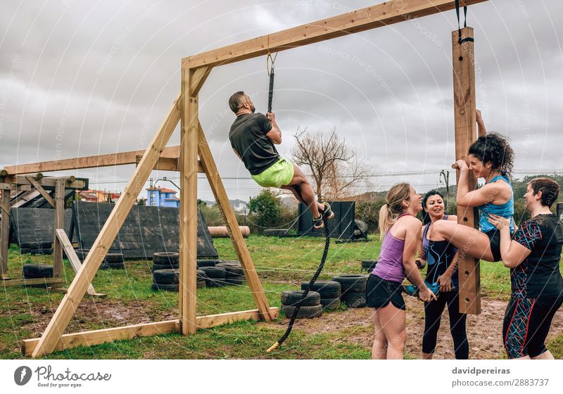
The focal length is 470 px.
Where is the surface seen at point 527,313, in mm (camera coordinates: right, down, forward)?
(1695, 803, 3232)

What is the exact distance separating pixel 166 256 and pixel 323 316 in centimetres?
476

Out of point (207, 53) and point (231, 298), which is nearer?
point (207, 53)

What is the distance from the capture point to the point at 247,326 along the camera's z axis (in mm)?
6086

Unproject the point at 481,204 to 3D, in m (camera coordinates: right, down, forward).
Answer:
(1.40, 0.05, 3.27)

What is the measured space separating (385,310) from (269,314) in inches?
133

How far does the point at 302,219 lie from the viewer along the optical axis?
74.6ft

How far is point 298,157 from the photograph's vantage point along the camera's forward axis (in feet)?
30.8

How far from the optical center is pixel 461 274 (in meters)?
3.49

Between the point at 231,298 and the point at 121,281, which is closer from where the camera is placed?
the point at 231,298

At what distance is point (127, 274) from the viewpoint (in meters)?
10.8

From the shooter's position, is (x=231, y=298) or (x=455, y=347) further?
(x=231, y=298)

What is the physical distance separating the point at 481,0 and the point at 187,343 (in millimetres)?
4457

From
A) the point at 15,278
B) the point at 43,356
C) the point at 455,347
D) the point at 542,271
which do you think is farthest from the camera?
the point at 15,278

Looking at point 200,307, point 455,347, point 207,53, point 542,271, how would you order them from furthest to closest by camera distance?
point 200,307 → point 207,53 → point 455,347 → point 542,271

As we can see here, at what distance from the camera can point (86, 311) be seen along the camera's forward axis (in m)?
7.05

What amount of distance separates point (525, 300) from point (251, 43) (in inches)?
145

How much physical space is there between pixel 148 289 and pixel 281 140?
5638 mm

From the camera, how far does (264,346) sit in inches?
204

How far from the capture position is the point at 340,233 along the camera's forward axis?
800 inches

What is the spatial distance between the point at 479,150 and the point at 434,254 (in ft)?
3.31

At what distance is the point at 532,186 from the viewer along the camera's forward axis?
3.39 metres

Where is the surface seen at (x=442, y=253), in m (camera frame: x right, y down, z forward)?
(1.32, 0.46, 3.84)
